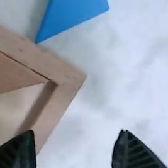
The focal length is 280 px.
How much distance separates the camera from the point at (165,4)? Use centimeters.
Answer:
13.8 centimeters
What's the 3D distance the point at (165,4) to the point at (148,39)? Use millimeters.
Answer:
17 millimeters
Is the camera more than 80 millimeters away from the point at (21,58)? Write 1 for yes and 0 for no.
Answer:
1
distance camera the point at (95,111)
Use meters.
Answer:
0.147 meters
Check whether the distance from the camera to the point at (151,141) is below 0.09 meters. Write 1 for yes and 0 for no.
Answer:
0
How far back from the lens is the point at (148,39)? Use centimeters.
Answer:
14.1 centimeters
